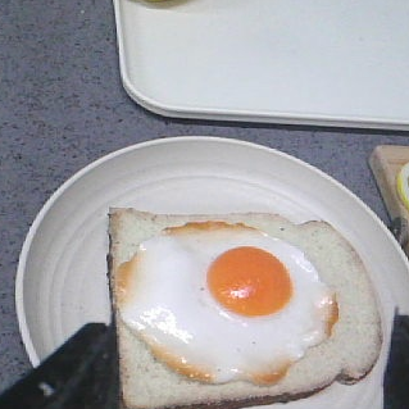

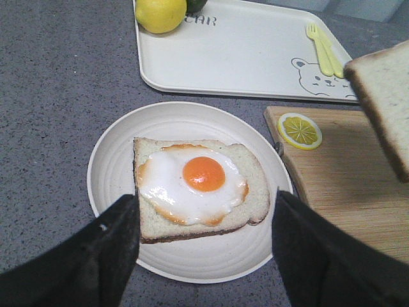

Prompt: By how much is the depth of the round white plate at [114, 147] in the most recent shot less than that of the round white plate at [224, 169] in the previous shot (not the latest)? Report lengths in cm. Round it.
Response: 5

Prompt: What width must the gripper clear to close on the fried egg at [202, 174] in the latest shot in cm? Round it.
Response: 9

